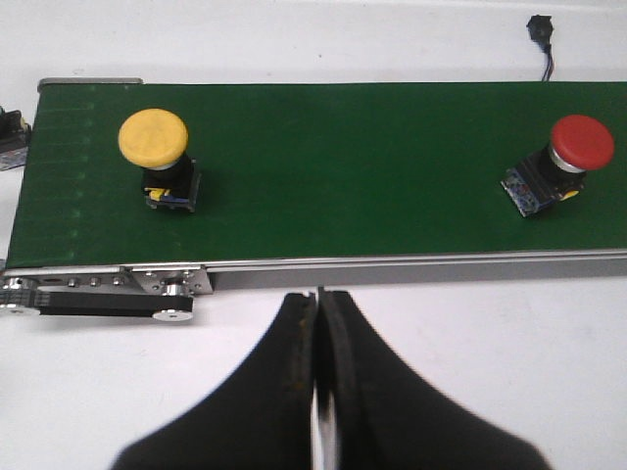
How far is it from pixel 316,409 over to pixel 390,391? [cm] 5.3 cm
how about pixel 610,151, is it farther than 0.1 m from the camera Yes
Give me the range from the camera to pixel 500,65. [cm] 49.8 cm
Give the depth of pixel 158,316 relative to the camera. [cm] 34.1 cm
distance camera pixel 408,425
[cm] 6.4 cm
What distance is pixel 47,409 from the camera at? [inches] 13.5 in
